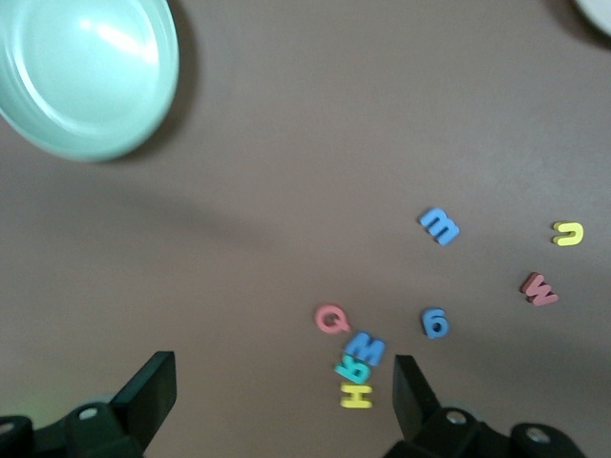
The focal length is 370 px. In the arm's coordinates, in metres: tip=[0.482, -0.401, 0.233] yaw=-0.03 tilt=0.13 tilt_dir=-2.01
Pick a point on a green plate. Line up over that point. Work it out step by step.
Green plate: at (90, 66)
Going straight down, the gripper lands at: (310, 244)
Gap right in the image ≈ -0.215 m
Gap up in the image ≈ 0.185 m
Image right, in the arm's axes = (cos(yaw), sin(yaw)) = (cos(-0.03), sin(-0.03)) = (1.000, -0.030)
Image up, in the arm's axes = (-sin(yaw), cos(yaw)) = (0.030, 1.000)
Move = gap right × image right + gap up × image up = -0.215 × (1.000, -0.030) + 0.185 × (0.030, 1.000) = (-0.209, 0.191) m
Goal = tip + move = (0.482, -0.401) + (-0.209, 0.191) = (0.273, -0.210) m
Length of the move = √((-0.209)² + 0.191²) = 0.283 m
Lined up before the move (within 0.02 m)? 0.283 ≥ 0.02, so no
